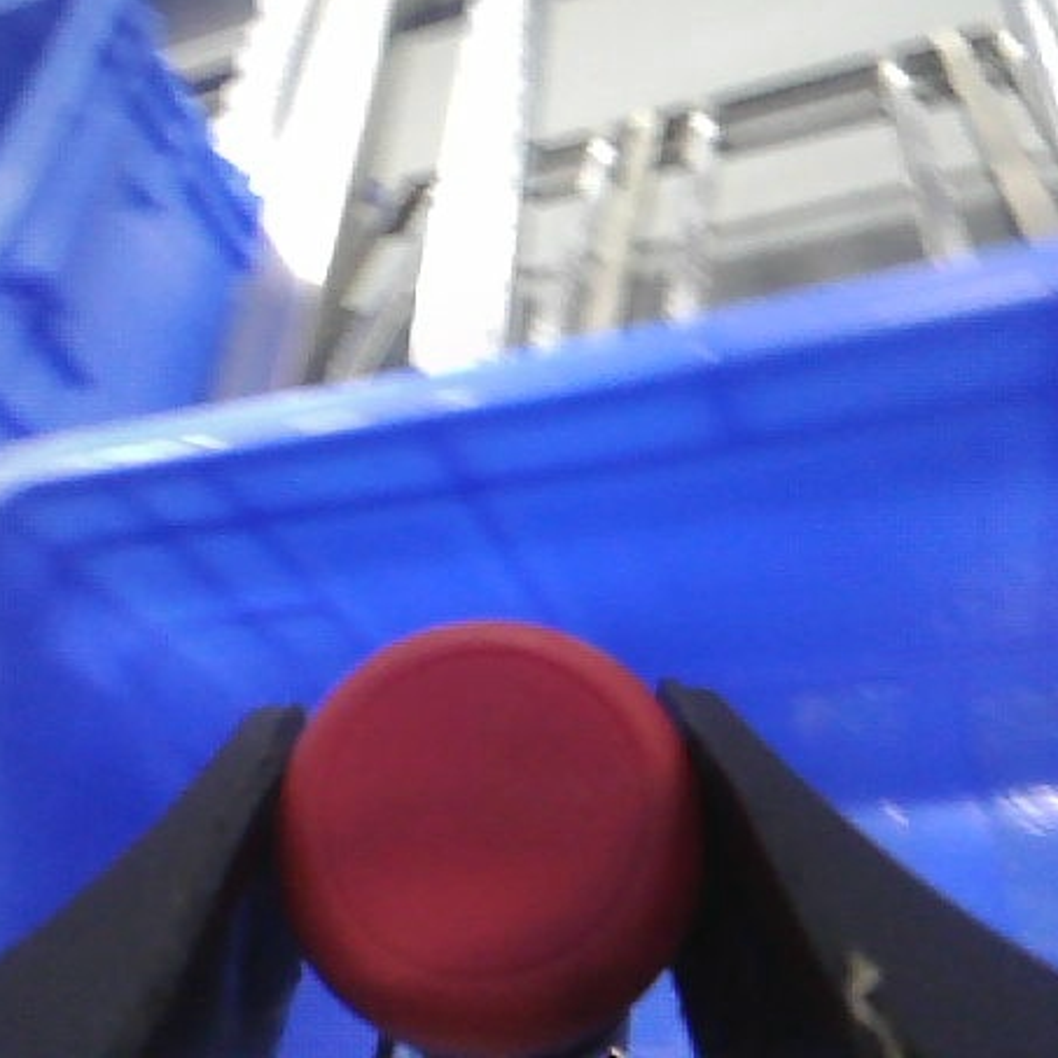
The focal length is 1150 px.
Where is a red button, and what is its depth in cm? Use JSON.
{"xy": [491, 818], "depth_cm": 9.7}
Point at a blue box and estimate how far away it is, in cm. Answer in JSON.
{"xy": [900, 510], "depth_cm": 29.7}
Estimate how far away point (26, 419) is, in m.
0.432
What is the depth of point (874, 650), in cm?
35.8
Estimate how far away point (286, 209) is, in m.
0.644
